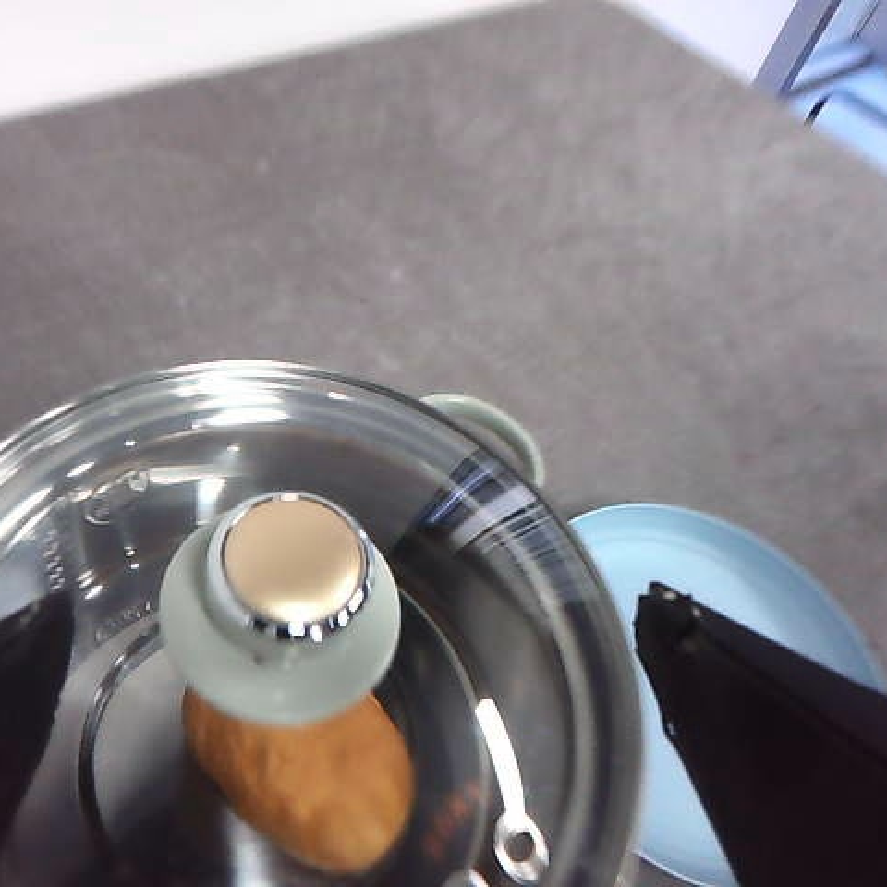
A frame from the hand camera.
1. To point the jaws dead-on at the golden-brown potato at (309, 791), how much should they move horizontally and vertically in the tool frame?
left 0.7 in, down 5.3 in
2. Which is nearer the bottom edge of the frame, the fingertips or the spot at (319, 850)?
the spot at (319, 850)
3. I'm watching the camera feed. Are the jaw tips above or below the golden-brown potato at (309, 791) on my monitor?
above
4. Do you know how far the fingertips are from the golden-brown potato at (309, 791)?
6.9 in
